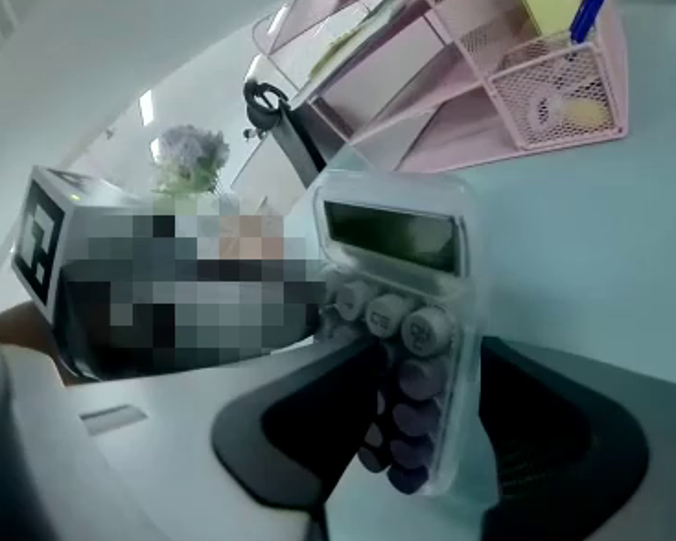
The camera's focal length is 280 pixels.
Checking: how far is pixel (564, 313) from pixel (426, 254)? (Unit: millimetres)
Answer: 93
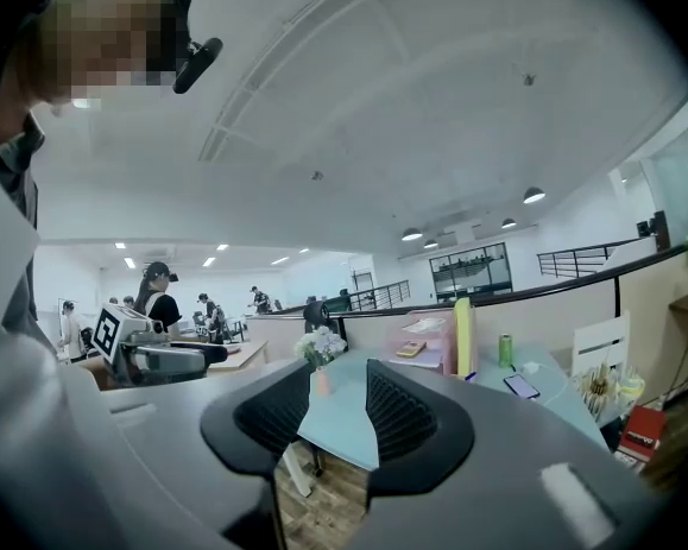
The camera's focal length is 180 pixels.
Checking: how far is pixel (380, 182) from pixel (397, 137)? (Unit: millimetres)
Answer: 1215
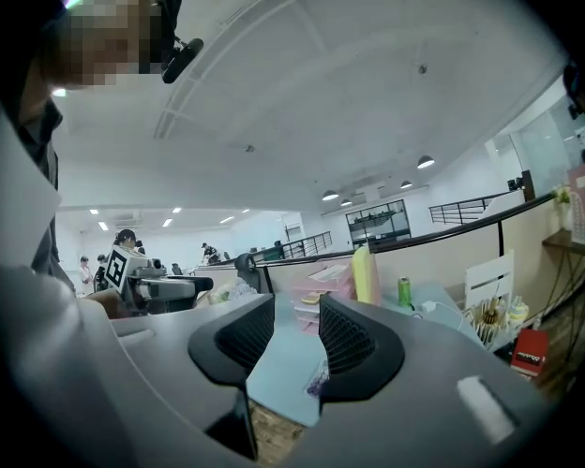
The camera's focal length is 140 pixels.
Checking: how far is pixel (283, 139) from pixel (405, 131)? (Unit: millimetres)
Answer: 3528
